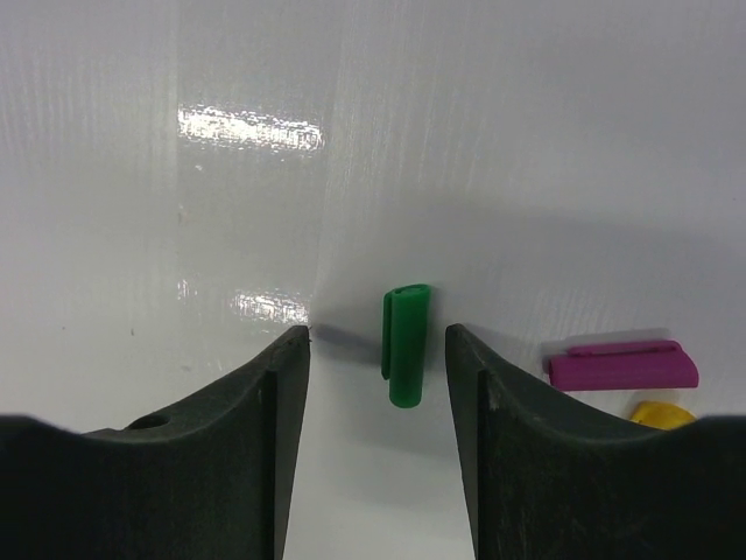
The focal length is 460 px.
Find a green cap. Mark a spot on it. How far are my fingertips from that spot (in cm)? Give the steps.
Where the fingertips would meet: at (377, 334), depth ≈ 15.0 cm
Green cap: at (407, 343), depth ≈ 14.4 cm
Forward = object depth - fingertip depth = 14.4 - 15.0 = -0.6 cm
Right of the fingertips ≈ 0.9 cm
Down from the fingertips ≈ 0.2 cm
Straight-line distance = √(forward² + right² + down²) = √((-0.6)² + 0.9² + 0.2²) = 1.1 cm
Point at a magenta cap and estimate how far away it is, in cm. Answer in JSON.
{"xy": [624, 368], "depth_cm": 13.6}
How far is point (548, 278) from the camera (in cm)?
13.7
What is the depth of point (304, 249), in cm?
14.4
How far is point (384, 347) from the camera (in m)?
0.149
